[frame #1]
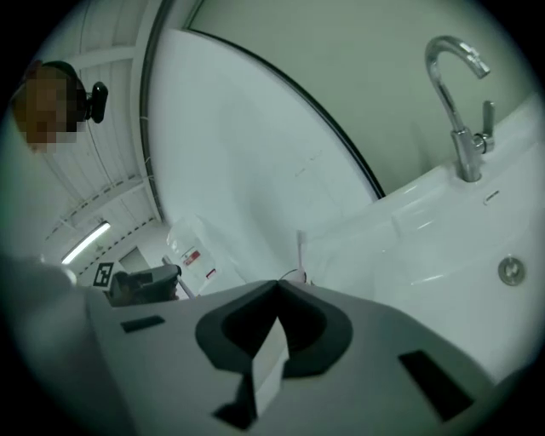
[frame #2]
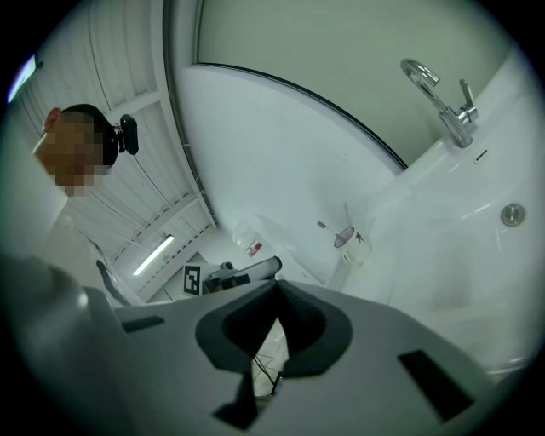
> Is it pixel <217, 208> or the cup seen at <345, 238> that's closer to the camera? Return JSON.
{"result": "cup seen at <345, 238>"}
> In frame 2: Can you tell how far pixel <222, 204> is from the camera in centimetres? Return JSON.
{"result_cm": 206.8}
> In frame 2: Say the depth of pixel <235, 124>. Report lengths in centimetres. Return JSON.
{"result_cm": 69.9}
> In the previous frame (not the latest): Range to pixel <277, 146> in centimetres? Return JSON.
{"result_cm": 37.4}
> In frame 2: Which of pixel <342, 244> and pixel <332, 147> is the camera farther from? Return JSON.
{"result": "pixel <332, 147>"}
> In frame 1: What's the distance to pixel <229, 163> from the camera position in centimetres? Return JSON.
{"result_cm": 52.4}
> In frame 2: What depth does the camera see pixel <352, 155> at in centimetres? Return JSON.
{"result_cm": 41.7}
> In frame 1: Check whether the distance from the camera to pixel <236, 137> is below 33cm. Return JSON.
{"result": false}
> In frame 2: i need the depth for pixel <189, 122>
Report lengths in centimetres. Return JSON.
{"result_cm": 105.0}
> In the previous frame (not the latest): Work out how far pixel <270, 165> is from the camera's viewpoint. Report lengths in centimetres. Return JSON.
{"result_cm": 42.3}
